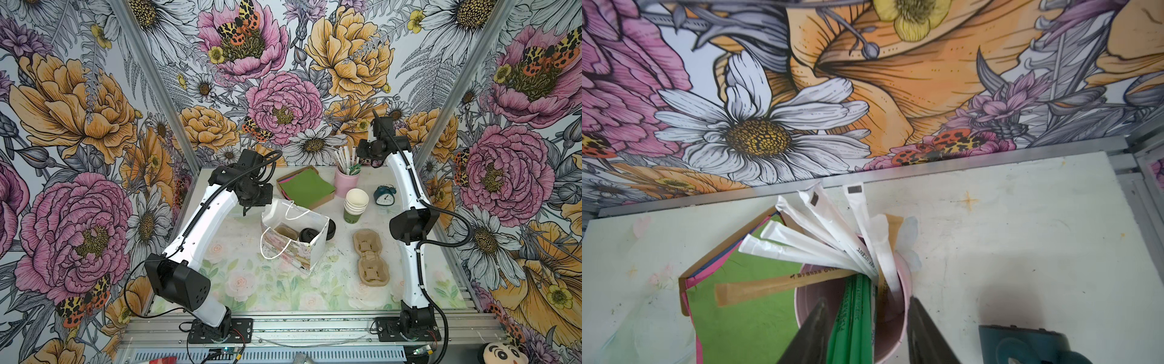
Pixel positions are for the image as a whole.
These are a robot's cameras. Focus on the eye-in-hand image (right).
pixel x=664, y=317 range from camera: 39 cm
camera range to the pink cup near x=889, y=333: 19 cm
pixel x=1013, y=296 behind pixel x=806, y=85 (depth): 7 cm
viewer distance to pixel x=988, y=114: 27 cm
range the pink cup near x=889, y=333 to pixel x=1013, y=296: 20 cm
